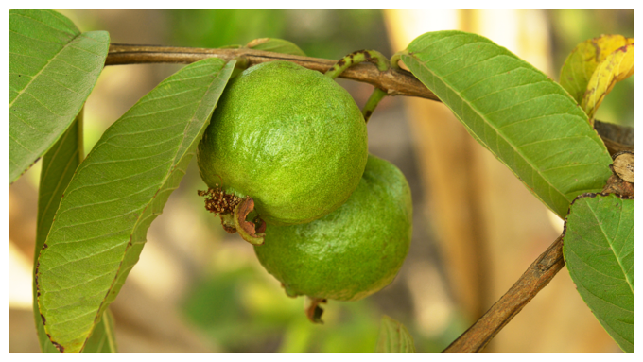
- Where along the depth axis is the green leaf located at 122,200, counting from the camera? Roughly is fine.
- 20 centimeters.
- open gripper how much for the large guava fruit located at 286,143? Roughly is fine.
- 6 centimeters.
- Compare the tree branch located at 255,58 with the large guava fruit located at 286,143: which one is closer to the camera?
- The large guava fruit.
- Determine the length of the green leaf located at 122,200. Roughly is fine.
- 11 centimeters.
